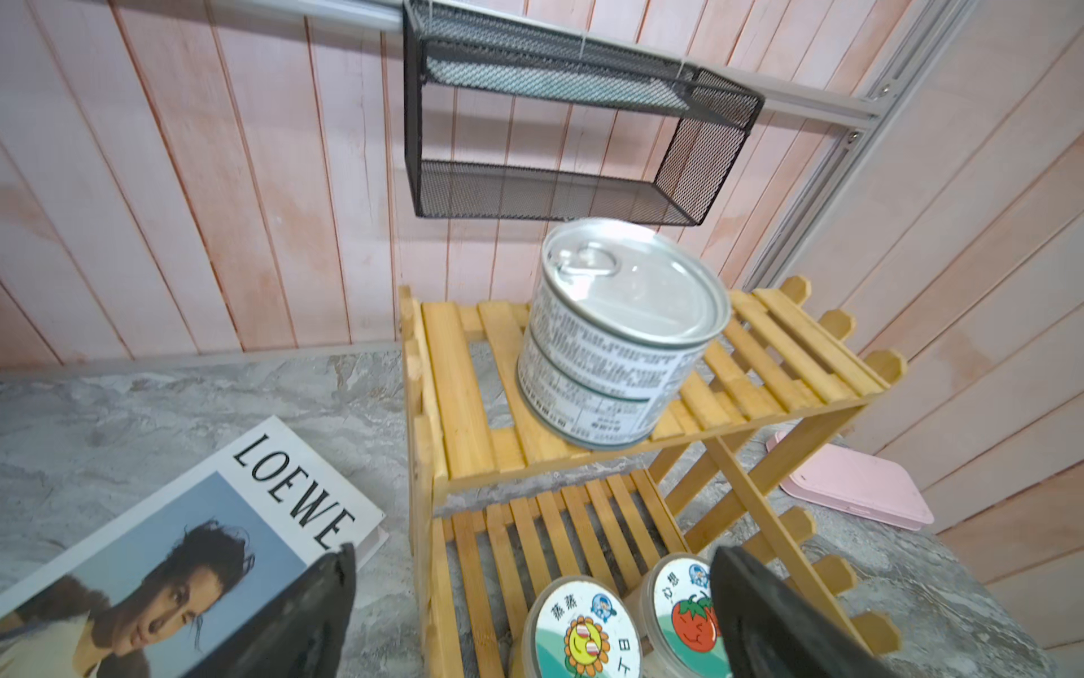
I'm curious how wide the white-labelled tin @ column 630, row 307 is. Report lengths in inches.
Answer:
2.5 in, roughly.
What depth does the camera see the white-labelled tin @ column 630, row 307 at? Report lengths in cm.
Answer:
It's 13.0 cm away.
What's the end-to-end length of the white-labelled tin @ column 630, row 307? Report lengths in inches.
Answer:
About 3.6 in, I think.
